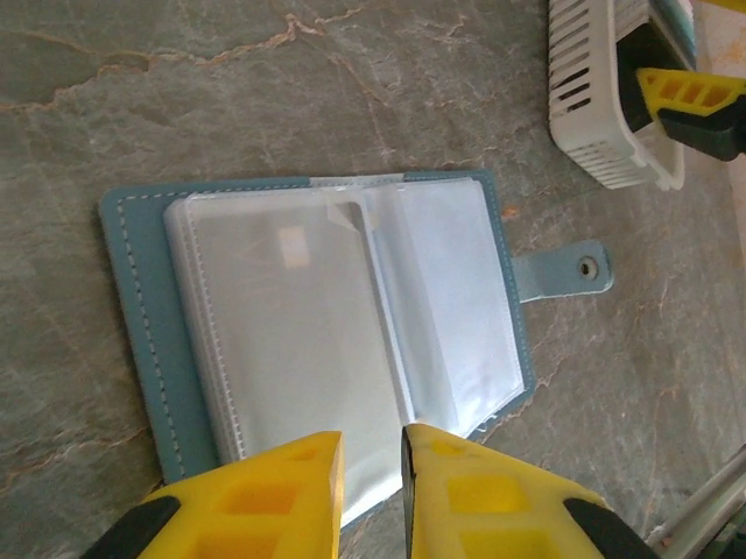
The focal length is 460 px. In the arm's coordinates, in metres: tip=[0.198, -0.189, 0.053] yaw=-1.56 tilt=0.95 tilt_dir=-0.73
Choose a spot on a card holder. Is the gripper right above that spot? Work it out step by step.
Card holder: at (303, 339)
Where the gripper would land: (289, 435)
Offset right in the image ≈ 0.003 m
Offset up in the image ≈ 0.024 m
Image right, in the arm's axes = (cos(yaw), sin(yaw)) = (cos(-1.56), sin(-1.56)) = (0.011, -1.000)
Image up, in the arm's axes = (-sin(yaw), cos(yaw)) = (1.000, 0.011)
Move = offset right × image right + offset up × image up = 0.003 × (0.011, -1.000) + 0.024 × (1.000, 0.011) = (0.024, -0.003) m
New position = tip + move = (0.198, -0.189) + (0.024, -0.003) = (0.222, -0.192) m
Distance to move = √(0.024² + (-0.003)²) = 0.024 m
Lined up (within 0.02 m)? 0.024 ≥ 0.02, so no
